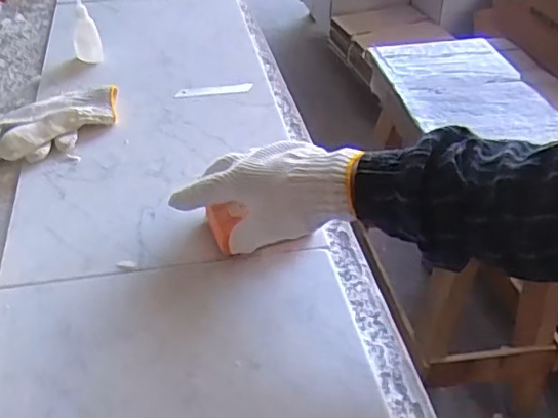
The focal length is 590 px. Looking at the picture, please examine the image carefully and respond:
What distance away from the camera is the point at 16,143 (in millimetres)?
603

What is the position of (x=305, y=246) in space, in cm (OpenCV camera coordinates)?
(2.4, 3.4, 55.4)

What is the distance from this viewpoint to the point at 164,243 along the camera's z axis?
550 millimetres

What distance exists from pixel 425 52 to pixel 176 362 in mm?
923

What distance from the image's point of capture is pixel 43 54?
0.795m

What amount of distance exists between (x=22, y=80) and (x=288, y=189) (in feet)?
1.619

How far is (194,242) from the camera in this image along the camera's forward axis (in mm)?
549

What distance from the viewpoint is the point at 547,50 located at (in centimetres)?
137.7

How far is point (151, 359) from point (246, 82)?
409mm

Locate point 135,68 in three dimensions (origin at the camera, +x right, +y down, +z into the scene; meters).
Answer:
(-0.193, -0.190, 0.765)

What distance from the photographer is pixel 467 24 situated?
227.7 cm

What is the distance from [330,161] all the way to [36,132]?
1.140 ft

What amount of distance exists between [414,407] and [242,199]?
0.205 metres

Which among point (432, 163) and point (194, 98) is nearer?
point (432, 163)

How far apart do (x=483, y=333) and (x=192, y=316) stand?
1.100 m

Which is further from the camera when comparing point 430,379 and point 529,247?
point 430,379

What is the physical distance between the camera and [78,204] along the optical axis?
22.70 inches

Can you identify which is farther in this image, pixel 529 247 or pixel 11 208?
pixel 11 208

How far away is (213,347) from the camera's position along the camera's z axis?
46.7 cm

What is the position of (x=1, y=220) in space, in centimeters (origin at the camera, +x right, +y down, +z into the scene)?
(-27.6, 1.2, 56.6)

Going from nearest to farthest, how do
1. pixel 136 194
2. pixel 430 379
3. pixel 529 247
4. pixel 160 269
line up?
pixel 529 247, pixel 160 269, pixel 136 194, pixel 430 379

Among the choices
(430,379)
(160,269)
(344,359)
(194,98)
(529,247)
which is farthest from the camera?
(430,379)

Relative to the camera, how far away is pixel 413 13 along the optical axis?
214.4 cm
